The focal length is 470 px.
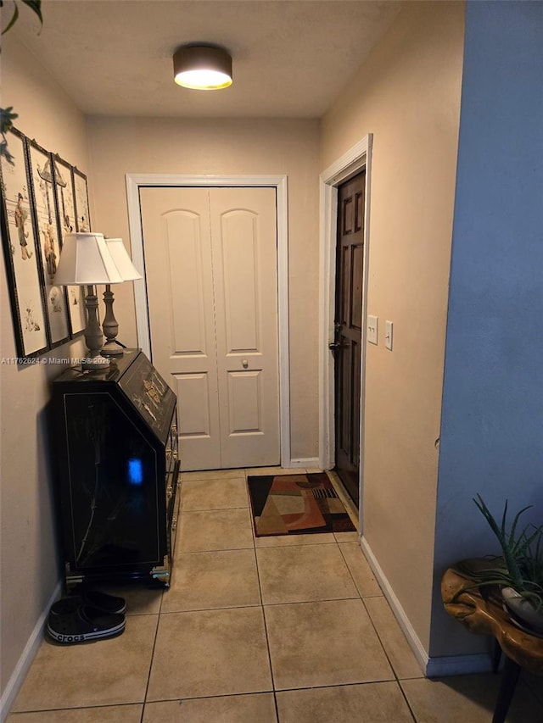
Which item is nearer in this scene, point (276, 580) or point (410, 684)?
point (410, 684)

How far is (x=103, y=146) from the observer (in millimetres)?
2910

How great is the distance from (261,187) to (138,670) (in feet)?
8.81

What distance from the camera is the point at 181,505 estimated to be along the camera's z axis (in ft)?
9.79

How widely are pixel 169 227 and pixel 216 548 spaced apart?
1978 millimetres

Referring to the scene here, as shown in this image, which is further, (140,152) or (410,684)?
(140,152)

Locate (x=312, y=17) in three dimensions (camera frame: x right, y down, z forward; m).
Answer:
(0.15, -1.28, 1.76)

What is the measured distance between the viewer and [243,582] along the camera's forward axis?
2.26m

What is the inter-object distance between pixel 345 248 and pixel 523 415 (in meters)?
1.64

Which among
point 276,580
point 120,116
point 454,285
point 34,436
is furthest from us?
point 120,116

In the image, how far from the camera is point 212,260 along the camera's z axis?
3146 mm

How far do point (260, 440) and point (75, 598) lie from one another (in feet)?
5.46

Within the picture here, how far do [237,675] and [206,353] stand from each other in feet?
6.48

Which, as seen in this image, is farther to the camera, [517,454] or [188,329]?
[188,329]

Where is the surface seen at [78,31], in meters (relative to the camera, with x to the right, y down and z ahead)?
(-0.75, -1.28, 1.84)

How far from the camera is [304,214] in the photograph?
314cm

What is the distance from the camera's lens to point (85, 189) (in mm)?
2789

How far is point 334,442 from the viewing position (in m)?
3.38

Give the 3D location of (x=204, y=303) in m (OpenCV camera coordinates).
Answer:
(-0.45, -0.39, 3.20)

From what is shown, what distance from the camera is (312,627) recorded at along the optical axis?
6.45 ft

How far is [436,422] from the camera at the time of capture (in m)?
1.59

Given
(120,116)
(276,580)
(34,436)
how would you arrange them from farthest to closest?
(120,116), (276,580), (34,436)

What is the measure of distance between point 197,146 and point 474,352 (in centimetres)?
228
